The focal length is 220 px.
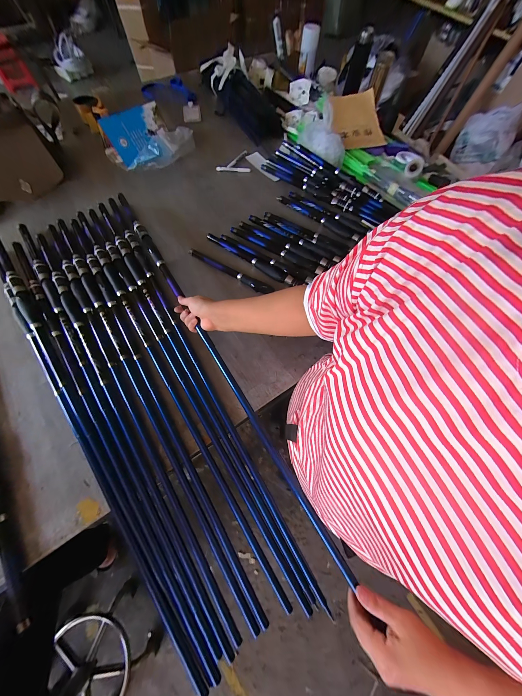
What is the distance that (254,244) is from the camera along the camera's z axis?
0.668 meters

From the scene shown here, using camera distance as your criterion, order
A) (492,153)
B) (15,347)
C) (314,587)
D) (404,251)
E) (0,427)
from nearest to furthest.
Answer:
(404,251)
(314,587)
(0,427)
(15,347)
(492,153)

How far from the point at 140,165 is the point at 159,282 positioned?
0.489m

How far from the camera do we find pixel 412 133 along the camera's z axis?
6.253ft

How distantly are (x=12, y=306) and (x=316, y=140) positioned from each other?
1047 millimetres

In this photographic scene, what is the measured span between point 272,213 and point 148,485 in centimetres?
80.6

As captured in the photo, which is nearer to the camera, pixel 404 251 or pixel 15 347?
pixel 404 251

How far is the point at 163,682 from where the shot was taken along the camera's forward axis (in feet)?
2.911

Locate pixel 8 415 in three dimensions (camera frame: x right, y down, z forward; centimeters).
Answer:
(-53.5, 14.3, 47.6)

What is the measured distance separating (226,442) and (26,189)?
980 mm

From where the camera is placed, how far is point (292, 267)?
0.633 m

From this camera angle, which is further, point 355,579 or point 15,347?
point 15,347

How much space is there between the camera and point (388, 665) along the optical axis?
260mm

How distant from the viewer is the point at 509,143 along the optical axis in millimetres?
1652

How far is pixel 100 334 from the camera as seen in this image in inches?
20.77

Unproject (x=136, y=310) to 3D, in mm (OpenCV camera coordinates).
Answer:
(-310, -93, 562)

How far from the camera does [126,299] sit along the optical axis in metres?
0.571

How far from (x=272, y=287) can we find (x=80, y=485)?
1.948ft

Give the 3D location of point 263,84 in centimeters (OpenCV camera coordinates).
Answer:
(1.0, -125.0, 106.6)

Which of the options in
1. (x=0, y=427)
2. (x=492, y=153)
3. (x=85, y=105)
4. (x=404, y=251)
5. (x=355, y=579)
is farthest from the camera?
(x=492, y=153)

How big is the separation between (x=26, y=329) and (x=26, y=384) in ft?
0.417

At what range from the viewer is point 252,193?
764 millimetres

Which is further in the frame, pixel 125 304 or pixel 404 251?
pixel 125 304
